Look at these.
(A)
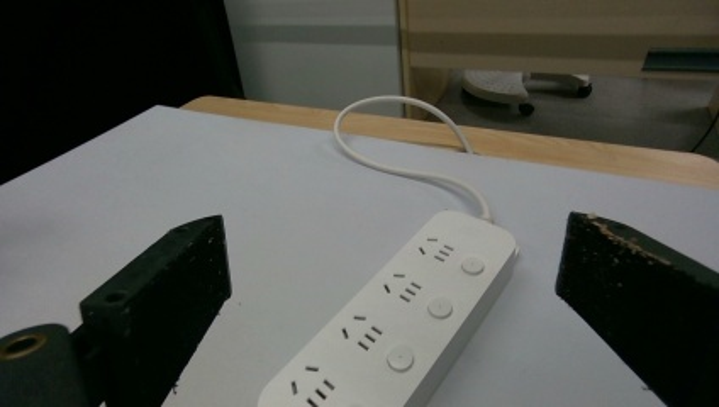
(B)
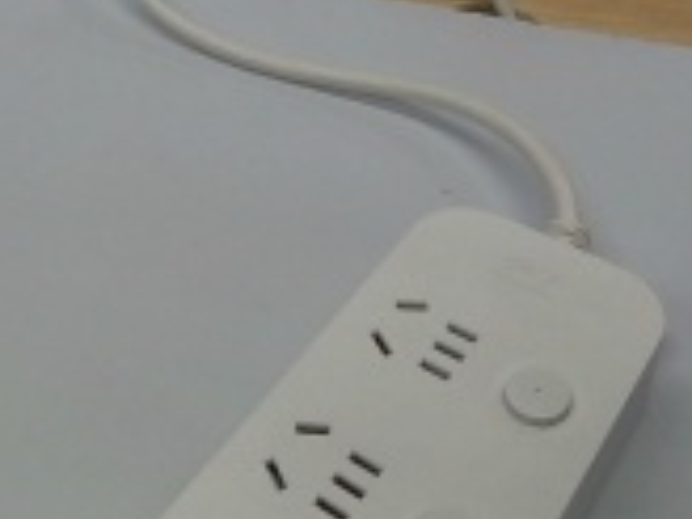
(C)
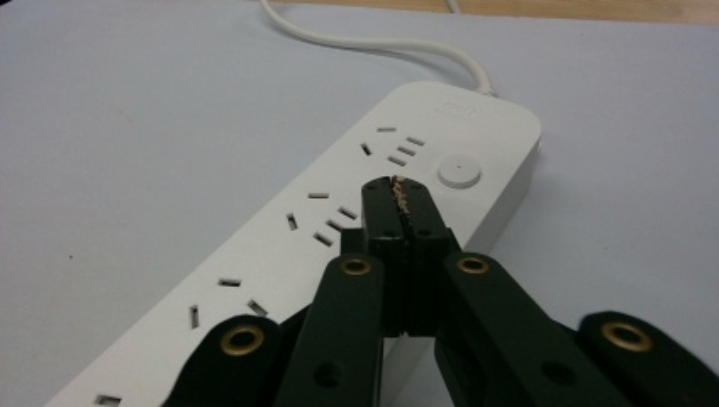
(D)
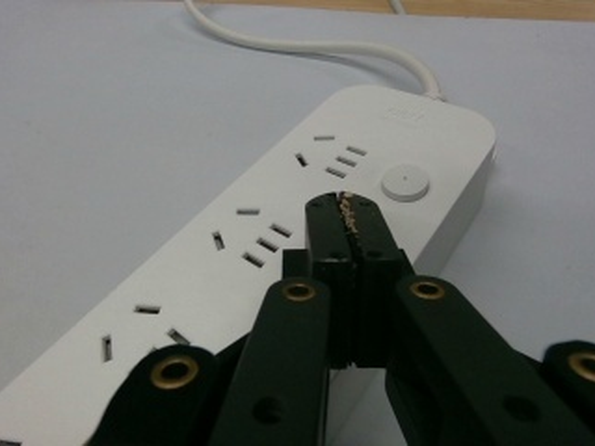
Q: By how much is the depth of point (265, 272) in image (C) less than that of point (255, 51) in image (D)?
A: 6.4 inches.
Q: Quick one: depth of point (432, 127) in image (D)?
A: 5.7 inches.
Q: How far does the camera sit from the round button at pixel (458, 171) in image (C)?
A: 5.0 inches.
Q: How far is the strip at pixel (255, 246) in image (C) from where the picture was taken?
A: 4.8 inches.
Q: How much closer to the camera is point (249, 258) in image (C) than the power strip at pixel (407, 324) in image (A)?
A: 4.1 inches.
